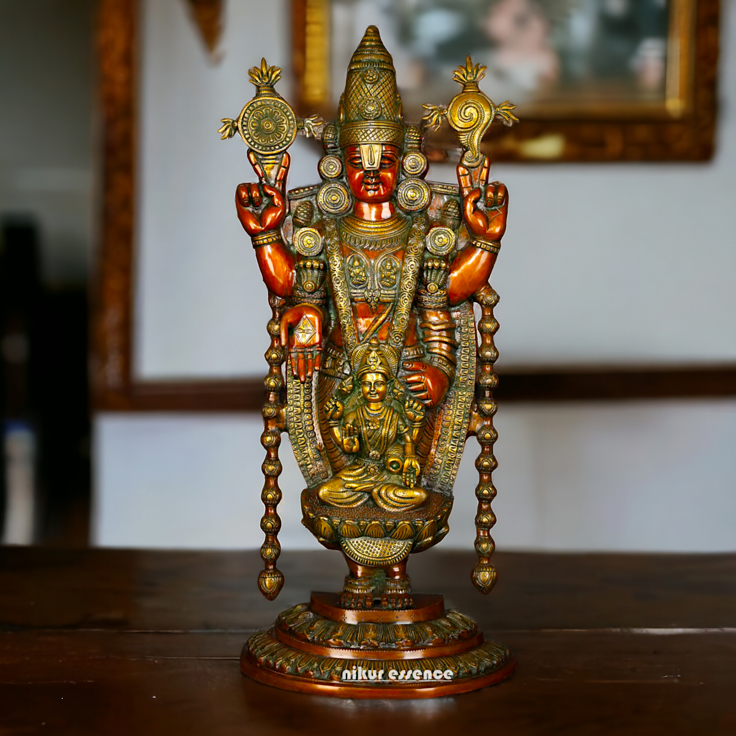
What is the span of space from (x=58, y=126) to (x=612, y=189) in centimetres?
251

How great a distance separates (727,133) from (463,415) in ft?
5.40

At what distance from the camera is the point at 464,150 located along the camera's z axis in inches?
54.5

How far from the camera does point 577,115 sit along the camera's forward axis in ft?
8.63

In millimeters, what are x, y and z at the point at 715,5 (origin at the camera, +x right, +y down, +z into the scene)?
(865, -903, 2609)

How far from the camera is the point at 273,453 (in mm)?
1378

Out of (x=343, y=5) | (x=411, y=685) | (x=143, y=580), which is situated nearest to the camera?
(x=411, y=685)

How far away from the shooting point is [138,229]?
2.67m

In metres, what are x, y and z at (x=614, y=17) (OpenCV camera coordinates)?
(0.62, -0.88, 2.63)

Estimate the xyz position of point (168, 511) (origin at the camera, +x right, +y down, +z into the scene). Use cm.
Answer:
(-53, 38, 276)

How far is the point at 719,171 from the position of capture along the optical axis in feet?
8.77

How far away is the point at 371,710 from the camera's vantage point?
3.96 ft

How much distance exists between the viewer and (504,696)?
49.3 inches

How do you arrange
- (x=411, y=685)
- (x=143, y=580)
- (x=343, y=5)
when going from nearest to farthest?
1. (x=411, y=685)
2. (x=143, y=580)
3. (x=343, y=5)

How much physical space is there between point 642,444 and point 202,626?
1.50m

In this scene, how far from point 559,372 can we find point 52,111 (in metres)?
2.58

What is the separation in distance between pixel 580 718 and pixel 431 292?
0.56 m

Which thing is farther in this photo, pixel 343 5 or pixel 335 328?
pixel 343 5

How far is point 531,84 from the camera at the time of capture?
2637 millimetres

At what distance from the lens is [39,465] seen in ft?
14.0

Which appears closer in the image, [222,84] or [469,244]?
[469,244]

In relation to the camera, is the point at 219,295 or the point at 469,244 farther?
the point at 219,295

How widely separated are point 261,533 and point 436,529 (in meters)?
1.45
